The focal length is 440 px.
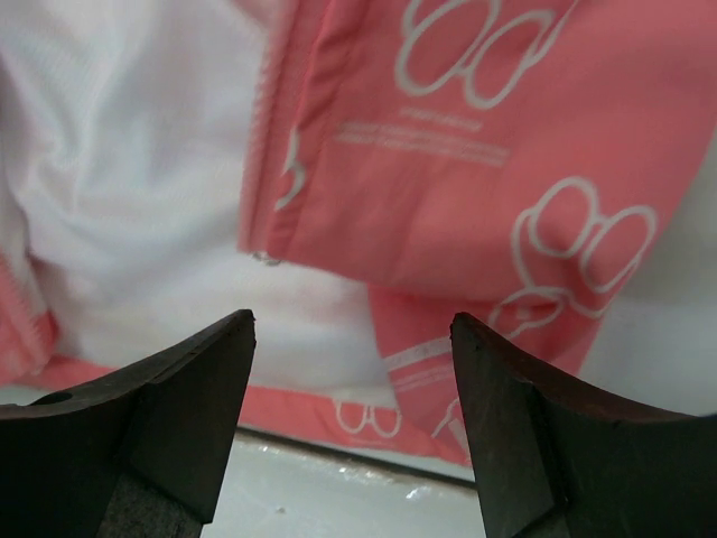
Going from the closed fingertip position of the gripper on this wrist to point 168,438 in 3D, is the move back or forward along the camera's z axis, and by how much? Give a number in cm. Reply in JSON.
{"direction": "back", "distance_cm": 6.2}

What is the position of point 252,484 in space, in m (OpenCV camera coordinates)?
(-0.069, 0.129, 0.258)

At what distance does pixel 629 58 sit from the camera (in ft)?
0.394

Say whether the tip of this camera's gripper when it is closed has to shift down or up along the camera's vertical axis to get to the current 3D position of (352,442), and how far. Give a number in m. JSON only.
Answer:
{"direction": "down", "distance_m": 0.071}

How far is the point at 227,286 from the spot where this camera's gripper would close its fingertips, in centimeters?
9.6

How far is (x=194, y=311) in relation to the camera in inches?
9.13

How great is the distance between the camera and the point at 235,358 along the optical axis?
5.03 inches

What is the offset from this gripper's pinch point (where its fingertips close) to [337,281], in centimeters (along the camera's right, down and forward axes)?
(-0.8, -1.2, 5.0)

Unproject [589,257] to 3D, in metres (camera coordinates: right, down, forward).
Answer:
(0.066, -0.003, 0.131)

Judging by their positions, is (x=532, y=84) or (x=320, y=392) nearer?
(x=532, y=84)

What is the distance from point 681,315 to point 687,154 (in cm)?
7.2

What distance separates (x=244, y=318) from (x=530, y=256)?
0.298 ft

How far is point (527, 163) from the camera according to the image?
0.130 m

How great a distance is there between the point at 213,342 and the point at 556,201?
0.104m

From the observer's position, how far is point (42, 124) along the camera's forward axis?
22.2cm

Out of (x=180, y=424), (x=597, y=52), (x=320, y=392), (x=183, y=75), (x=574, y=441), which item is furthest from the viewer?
(x=320, y=392)

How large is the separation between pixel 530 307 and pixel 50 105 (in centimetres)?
24.3

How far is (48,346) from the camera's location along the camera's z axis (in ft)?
0.813

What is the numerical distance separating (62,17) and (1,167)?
0.093 meters

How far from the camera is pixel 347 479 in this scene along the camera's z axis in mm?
236

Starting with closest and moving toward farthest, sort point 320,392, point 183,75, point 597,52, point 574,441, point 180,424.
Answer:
1. point 574,441
2. point 180,424
3. point 597,52
4. point 183,75
5. point 320,392

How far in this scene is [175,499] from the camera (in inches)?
3.54

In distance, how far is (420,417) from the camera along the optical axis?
17.4 cm

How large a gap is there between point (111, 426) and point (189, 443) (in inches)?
1.27

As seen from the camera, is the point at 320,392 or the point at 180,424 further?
the point at 320,392

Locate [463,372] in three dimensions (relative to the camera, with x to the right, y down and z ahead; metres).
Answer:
(0.028, 0.031, 0.129)
